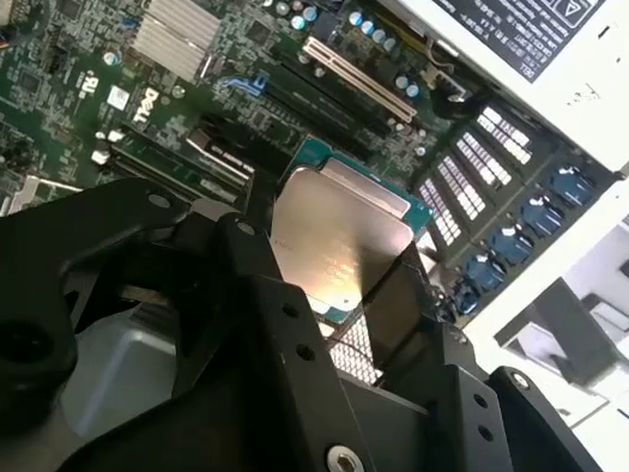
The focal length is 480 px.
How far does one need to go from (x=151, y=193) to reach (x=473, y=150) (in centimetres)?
25.1

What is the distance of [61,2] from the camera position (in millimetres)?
299

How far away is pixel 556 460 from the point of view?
0.093 metres

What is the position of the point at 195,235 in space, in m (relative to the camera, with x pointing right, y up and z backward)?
(-0.027, 0.000, -0.110)

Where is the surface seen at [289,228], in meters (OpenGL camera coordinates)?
(-0.007, 0.002, -0.141)

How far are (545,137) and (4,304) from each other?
258mm

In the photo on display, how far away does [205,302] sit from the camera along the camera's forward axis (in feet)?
0.342

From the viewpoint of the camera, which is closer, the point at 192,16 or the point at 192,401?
the point at 192,401

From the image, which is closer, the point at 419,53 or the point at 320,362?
the point at 320,362

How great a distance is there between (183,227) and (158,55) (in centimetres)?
24.0

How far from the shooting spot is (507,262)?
0.827 feet

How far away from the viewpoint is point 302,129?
34.1 centimetres

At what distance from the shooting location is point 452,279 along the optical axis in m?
0.276

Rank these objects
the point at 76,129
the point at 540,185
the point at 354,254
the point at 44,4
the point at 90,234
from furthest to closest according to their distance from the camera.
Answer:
the point at 76,129, the point at 44,4, the point at 540,185, the point at 354,254, the point at 90,234

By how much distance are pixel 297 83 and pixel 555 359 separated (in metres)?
0.379

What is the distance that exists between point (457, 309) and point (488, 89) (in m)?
0.127

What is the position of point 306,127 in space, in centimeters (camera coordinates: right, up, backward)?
(-0.6, 7.7, -33.9)

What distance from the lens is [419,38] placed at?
0.301m

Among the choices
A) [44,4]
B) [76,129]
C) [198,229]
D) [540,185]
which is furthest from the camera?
[76,129]

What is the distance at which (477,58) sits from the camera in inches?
6.99

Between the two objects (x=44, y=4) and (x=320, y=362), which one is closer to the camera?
(x=320, y=362)

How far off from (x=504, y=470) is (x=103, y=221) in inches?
3.29

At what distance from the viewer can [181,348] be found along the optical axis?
99mm
